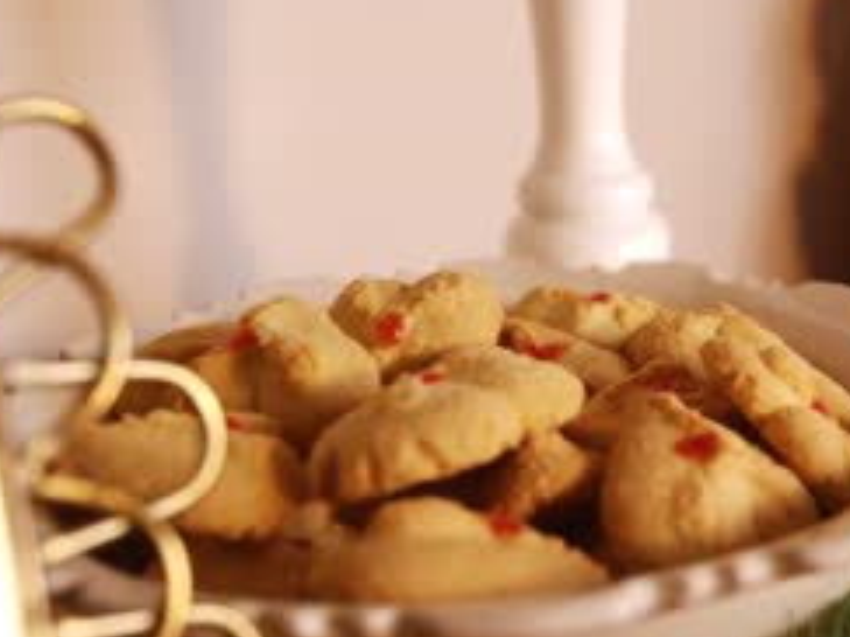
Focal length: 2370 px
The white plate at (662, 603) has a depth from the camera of 0.531 m.
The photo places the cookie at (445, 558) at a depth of 0.547 m.
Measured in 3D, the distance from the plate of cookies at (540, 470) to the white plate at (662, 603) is 0.075 m.
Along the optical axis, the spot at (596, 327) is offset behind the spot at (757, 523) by 0.112 m.
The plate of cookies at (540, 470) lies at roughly 0.593 m from the camera.
